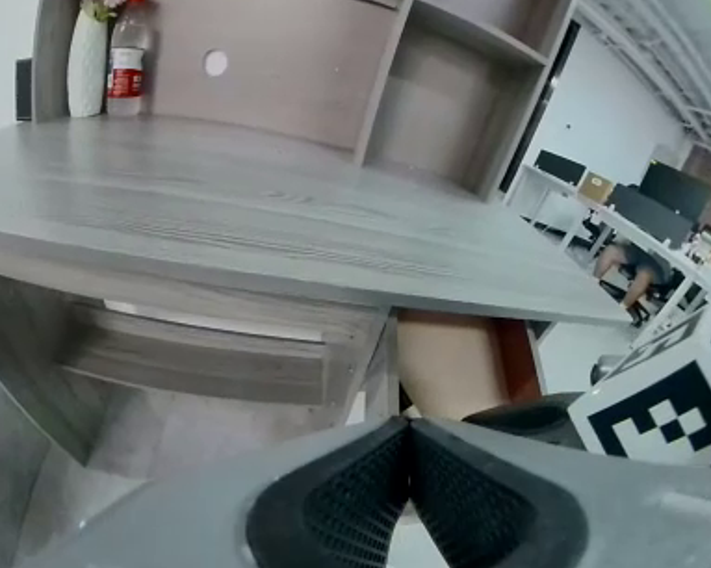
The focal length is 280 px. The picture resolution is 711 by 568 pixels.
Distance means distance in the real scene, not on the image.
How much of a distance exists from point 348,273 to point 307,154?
304 mm

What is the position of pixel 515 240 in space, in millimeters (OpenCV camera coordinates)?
(218, -62, 343)

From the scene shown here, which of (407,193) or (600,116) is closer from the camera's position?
(407,193)

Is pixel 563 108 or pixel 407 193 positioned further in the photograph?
pixel 563 108

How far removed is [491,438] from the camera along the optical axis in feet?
0.25

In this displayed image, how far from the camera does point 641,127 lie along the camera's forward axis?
2.44m

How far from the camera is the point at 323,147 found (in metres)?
0.49

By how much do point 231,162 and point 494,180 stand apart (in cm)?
43.3

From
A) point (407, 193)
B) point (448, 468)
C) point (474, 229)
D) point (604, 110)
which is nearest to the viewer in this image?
point (448, 468)

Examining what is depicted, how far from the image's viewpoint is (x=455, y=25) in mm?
323

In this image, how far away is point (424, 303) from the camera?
18.8 centimetres

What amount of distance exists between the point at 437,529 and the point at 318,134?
1.935 ft

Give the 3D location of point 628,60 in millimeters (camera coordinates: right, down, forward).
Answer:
(3409, -3039, 1994)

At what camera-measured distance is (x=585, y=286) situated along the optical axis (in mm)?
278

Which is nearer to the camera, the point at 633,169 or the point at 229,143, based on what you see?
the point at 229,143

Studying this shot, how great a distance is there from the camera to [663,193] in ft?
4.29

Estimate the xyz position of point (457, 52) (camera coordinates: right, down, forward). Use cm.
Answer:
(17.5, -44.4, 41.8)

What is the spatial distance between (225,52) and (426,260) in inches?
21.32

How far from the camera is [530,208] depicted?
10.043ft

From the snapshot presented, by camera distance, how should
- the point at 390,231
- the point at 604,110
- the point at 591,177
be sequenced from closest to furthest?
the point at 390,231
the point at 591,177
the point at 604,110

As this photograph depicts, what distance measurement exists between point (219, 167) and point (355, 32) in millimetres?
366

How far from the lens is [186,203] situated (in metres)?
0.21

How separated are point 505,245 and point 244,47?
56.1 centimetres
